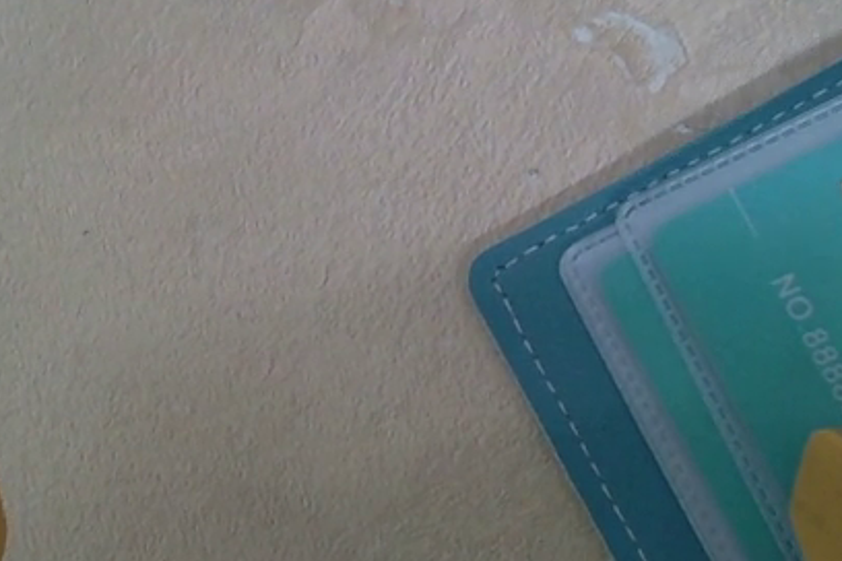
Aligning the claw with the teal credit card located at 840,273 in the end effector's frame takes 5.4 cm to the right and 2.0 cm up.
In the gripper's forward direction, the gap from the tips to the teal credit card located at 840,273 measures 1.3 cm.
